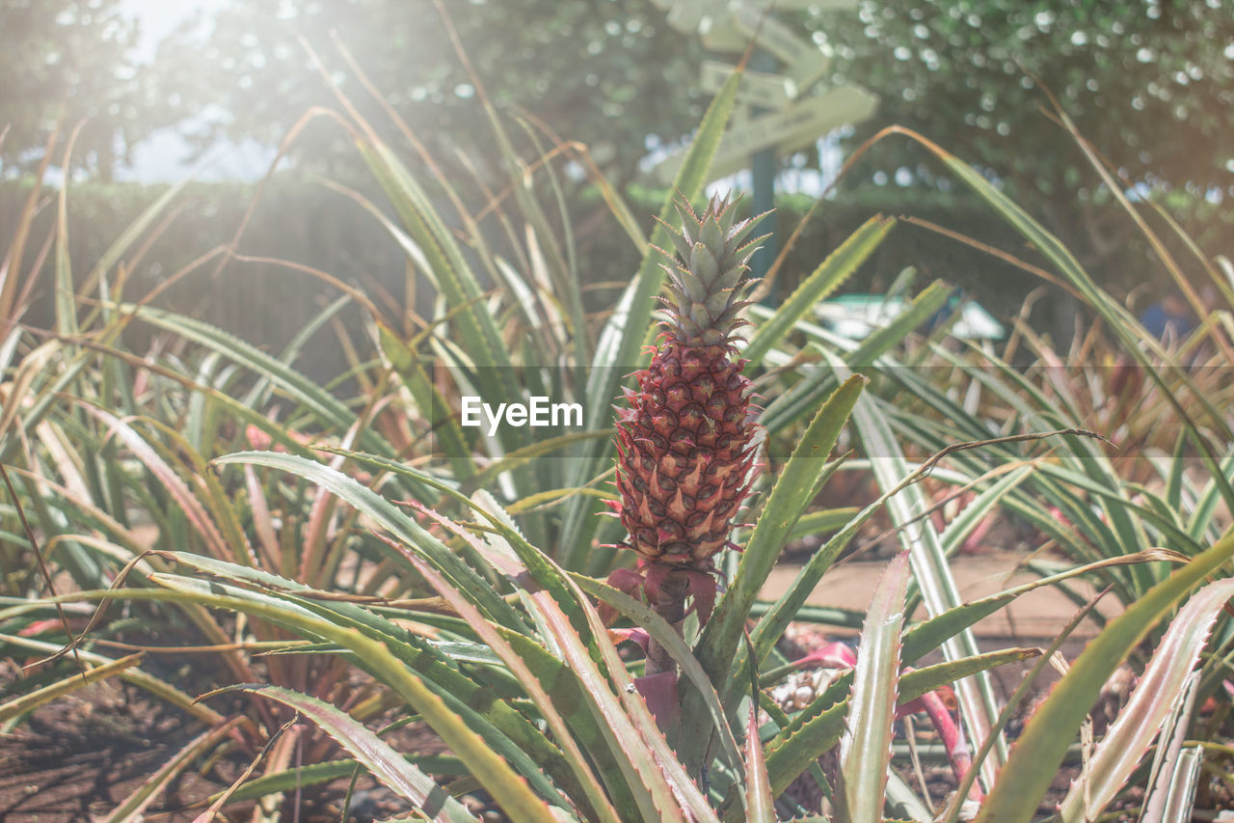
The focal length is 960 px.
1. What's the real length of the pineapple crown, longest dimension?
9.8 cm
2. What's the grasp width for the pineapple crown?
5.8 cm
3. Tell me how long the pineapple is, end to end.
24.3 cm
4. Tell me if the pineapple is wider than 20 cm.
No
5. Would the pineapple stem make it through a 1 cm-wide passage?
No
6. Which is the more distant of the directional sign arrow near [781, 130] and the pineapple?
The directional sign arrow
